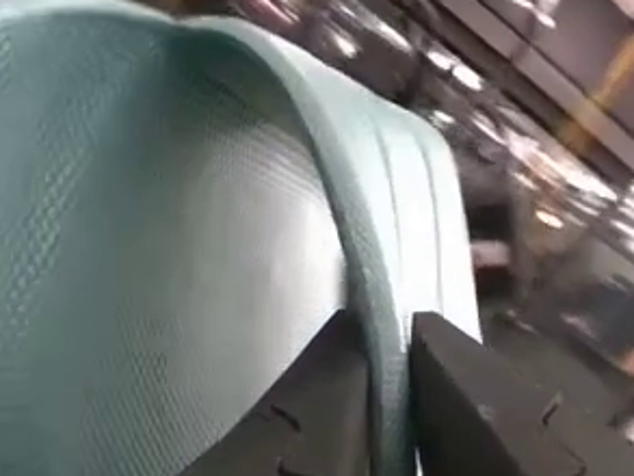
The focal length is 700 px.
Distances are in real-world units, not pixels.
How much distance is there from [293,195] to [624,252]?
4625mm

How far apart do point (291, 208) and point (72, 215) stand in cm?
4.7

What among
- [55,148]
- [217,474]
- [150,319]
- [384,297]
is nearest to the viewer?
[217,474]

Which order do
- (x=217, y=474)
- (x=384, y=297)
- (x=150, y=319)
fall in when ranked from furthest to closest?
(x=150, y=319) > (x=384, y=297) > (x=217, y=474)

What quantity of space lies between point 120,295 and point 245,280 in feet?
0.090

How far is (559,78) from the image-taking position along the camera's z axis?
13.472ft

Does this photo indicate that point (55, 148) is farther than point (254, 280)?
No

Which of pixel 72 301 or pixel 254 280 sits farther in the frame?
pixel 254 280

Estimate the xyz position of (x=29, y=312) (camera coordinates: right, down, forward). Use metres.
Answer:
(-0.048, 0.012, 0.120)

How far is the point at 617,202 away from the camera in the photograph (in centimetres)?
432.5

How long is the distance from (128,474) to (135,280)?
0.119ft

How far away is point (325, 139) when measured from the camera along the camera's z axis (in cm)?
9.8

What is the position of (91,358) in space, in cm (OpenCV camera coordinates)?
(-4.1, 2.2, 13.0)

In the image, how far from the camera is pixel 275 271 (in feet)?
0.503

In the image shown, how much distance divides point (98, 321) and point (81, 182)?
26 mm

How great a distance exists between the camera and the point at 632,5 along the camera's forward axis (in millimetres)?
4034

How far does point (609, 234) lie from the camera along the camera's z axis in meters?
4.359

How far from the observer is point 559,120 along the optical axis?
13.708 ft

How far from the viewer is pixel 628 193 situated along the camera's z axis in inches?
169.83

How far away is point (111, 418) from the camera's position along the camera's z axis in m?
0.133

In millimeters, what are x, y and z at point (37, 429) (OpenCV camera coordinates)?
(-47, 32, 121)

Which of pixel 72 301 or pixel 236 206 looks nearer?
pixel 72 301

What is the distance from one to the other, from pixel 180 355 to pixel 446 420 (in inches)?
2.96
